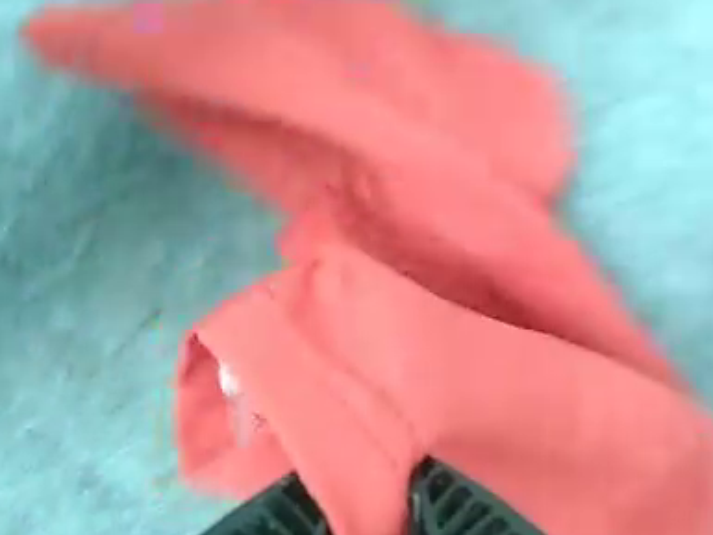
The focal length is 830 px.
Answer this for the image: the surface at (158, 404) closer to the camera than the surface at (236, 354)?
[A] No [B] Yes

A

What's the distance to the surface at (208, 32) from the camera position?
[A] 16 centimeters [B] 25 centimeters

B

Please report the distance between the lens and the surface at (10, 136).
[A] 15 centimeters [B] 8 centimeters [C] 27 centimeters [D] 50 centimeters

C

What's the camera's distance to the surface at (330, 2)?
[A] 14 centimeters [B] 27 centimeters

B

